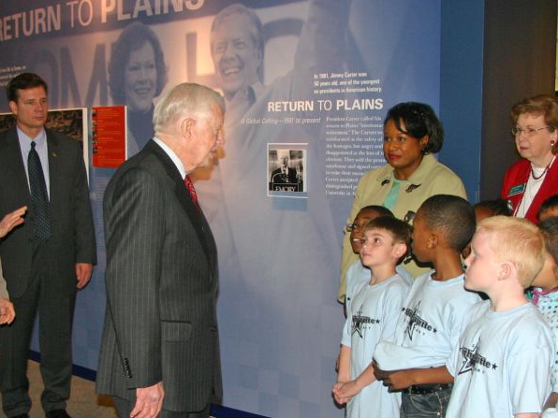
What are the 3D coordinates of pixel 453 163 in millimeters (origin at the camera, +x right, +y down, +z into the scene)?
(878, -231, 3299)

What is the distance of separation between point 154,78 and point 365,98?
5.53 ft

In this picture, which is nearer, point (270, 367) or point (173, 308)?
point (173, 308)

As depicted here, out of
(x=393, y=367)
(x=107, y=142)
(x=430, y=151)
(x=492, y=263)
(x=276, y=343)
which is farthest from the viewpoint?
(x=107, y=142)

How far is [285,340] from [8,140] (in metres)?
2.17

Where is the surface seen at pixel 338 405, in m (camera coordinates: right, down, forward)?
(0.34, 1.14, 3.77)

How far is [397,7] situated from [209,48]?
4.32 feet

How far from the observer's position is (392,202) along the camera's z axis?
3163 mm

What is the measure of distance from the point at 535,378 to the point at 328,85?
2156mm

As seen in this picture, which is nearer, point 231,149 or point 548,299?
point 548,299

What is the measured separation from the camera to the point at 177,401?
7.62ft

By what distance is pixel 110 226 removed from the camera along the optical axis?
2.22m

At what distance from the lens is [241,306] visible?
13.8 ft

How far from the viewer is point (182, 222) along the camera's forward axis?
228cm

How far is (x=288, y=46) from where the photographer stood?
12.5 ft

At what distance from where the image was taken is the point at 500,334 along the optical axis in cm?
206

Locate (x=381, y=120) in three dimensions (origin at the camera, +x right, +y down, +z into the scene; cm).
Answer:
(55, -48, 352)

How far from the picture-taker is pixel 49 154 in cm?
413

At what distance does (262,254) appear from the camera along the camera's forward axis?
13.4 feet

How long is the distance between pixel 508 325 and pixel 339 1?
7.17ft

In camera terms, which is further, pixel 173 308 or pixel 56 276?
pixel 56 276

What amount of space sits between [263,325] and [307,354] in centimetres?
36

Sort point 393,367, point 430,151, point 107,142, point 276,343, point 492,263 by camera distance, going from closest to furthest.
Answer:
1. point 492,263
2. point 393,367
3. point 430,151
4. point 276,343
5. point 107,142
